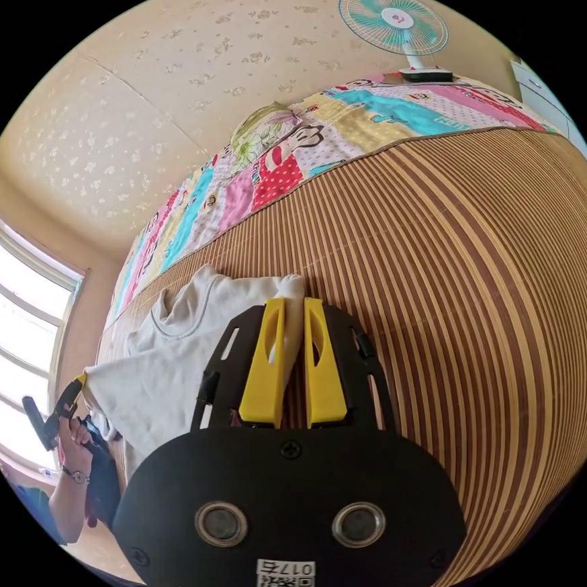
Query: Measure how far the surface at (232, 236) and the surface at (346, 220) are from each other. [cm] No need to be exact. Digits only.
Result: 20
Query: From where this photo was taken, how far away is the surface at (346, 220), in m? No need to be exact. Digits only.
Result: 0.19
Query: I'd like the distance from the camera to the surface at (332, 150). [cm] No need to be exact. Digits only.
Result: 28
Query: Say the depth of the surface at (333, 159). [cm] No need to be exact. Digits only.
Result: 26
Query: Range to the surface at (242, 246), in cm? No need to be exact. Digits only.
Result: 28
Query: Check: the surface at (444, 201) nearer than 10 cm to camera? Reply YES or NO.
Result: NO
